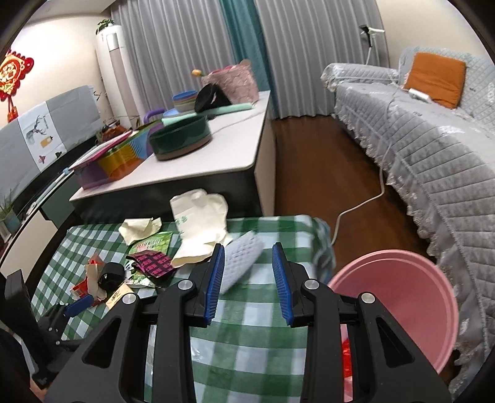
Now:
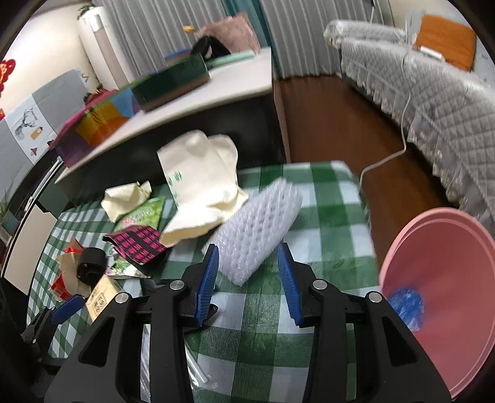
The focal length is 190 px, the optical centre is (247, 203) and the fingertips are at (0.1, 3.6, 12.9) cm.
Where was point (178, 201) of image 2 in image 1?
[183, 236]
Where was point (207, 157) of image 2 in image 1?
[205, 208]
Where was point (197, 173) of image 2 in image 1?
[198, 218]
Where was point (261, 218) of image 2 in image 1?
[236, 254]
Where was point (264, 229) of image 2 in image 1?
[238, 261]
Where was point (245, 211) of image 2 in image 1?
[227, 249]
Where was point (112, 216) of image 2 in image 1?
[127, 240]
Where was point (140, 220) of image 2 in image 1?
[153, 247]
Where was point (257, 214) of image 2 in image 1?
[234, 252]
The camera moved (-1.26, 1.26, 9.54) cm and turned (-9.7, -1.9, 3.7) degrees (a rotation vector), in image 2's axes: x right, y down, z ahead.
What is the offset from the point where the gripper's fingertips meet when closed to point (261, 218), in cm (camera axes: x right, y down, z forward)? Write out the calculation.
Same point in image 1: (236, 254)
Lens distortion: small
Corrected for the turn = (236, 254) rotated by (9.7, 1.9, -3.7) degrees = (245, 221)
Shift in x = 245 - 261 = -16 px
Pixels from centre = 245 - 247 = -2 px
Depth = (focal length * move right - pixels from centre * move ahead) / shift = (190 * (-1.26) - (-2) * 9.54) / (-16) = (-239.4 - (-19.08)) / (-16) = -220.32 / (-16) = 13.8 cm
Right of the camera = (x - centre x) * depth / focal length = (261 - 247) * 13.8 / 190 = 1.0 cm
Down from the camera = (y - centre y) * depth / focal length = (218 - 203) * 13.8 / 190 = 1.1 cm
From the fingertips = (right, down, depth) - fingertips = (1.0, 1.1, 13.8) - (0.1, 3.6, 12.9) = (0.9, -2.5, 0.9) cm
Between the fingers? no
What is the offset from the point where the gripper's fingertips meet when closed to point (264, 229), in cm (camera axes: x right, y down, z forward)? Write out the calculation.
Same point in image 1: (238, 261)
Lens distortion: small
Corrected for the turn = (238, 261) rotated by (9.7, 1.9, -3.7) degrees = (247, 227)
Shift in x = 247 - 264 = -17 px
Pixels from centre = 247 - 247 = 0 px
Depth = (focal length * move right - pixels from centre * move ahead) / shift = (190 * (-1.26) - 0 * 9.54) / (-17) = (-239.4 - 0) / (-17) = -239.4 / (-17) = 14.1 cm
Right of the camera = (x - centre x) * depth / focal length = (264 - 247) * 14.1 / 190 = 1.3 cm
Down from the camera = (y - centre y) * depth / focal length = (229 - 203) * 14.1 / 190 = 1.9 cm
From the fingertips = (right, down, depth) - fingertips = (1.3, 1.9, 14.1) - (0.1, 3.6, 12.9) = (1.2, -1.7, 1.2) cm
Between the fingers? no
